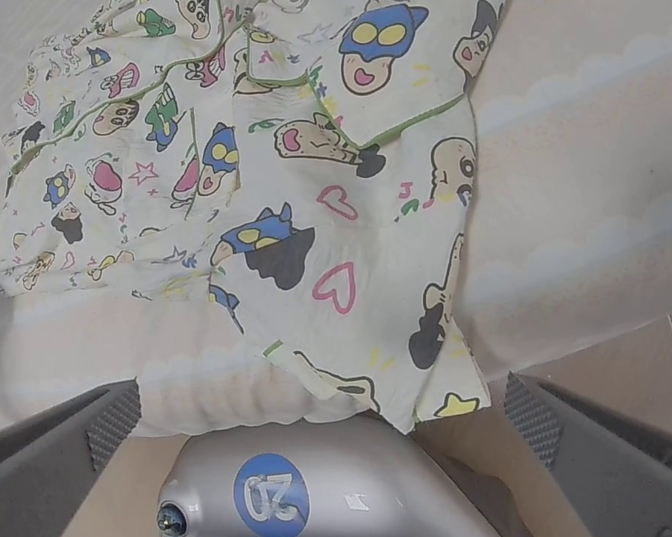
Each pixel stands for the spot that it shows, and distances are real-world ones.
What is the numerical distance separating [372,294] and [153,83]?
0.858ft

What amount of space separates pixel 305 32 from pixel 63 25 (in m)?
0.50

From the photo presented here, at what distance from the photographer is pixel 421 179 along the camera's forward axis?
17.6cm

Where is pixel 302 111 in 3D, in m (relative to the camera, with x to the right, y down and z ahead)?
(-0.018, -0.087, 0.202)

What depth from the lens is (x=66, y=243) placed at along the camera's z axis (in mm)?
308

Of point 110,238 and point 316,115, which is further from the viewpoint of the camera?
point 110,238

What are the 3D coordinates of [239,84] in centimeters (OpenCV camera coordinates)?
(-6.1, -11.5, 22.0)

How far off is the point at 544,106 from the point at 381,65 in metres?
0.09

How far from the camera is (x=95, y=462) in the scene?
7.4 centimetres

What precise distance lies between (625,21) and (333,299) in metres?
0.21

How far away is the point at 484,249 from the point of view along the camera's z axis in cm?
17.4

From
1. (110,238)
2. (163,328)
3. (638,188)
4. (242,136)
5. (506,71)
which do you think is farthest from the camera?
(110,238)

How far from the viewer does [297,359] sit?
18.2 cm

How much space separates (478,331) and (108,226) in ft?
0.92

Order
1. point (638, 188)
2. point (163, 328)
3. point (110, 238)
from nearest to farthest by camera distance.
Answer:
1. point (638, 188)
2. point (163, 328)
3. point (110, 238)

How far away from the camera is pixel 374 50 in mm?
176

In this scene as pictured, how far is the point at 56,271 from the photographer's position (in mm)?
309

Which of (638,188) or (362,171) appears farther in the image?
(362,171)

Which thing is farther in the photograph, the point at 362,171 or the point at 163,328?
the point at 163,328

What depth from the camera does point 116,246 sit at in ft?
0.91

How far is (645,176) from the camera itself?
5.73 inches

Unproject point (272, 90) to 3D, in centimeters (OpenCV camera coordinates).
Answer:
(-3.9, -10.9, 21.8)

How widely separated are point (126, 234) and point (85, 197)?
8.1 cm
